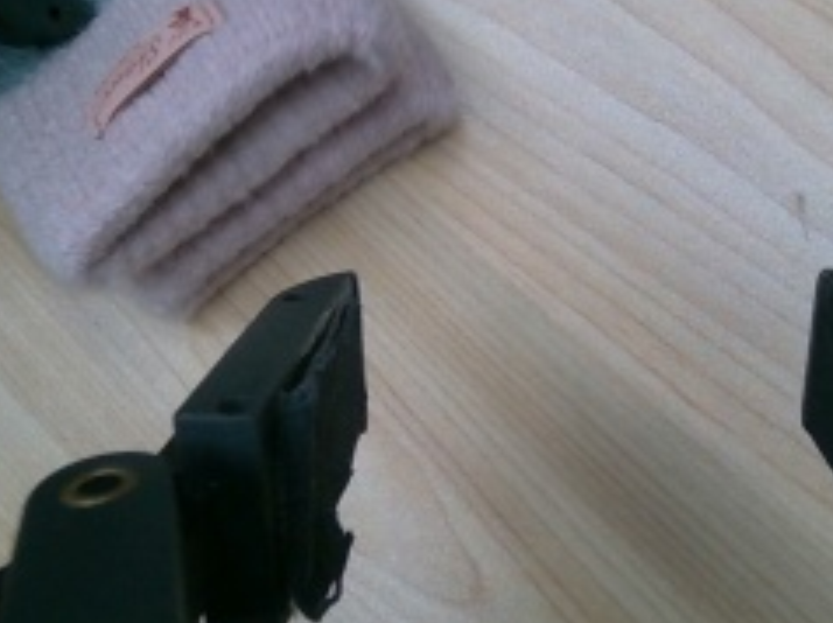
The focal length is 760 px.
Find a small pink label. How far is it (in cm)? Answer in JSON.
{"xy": [194, 19], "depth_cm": 14.9}
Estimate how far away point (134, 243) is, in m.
0.15
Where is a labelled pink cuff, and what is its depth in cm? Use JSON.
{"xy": [295, 89], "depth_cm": 15.0}
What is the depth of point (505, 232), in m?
0.16
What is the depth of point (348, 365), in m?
0.09
